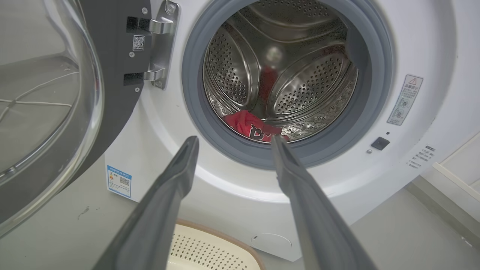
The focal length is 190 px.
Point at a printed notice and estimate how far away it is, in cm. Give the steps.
Position in the image: (412, 83)
Edge pixels: (395, 124), (415, 76)
Apparent span = sqrt((415 - 395)^2 + (124 - 76)^2) = 52 px
Physical span ≈ 8.0 cm
Depth = focal length * physical span / apparent span = 190 * 8.0 / 52 = 29.2 cm
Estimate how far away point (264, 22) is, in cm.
58.5
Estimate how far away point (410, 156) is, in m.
0.308
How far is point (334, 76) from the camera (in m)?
0.666
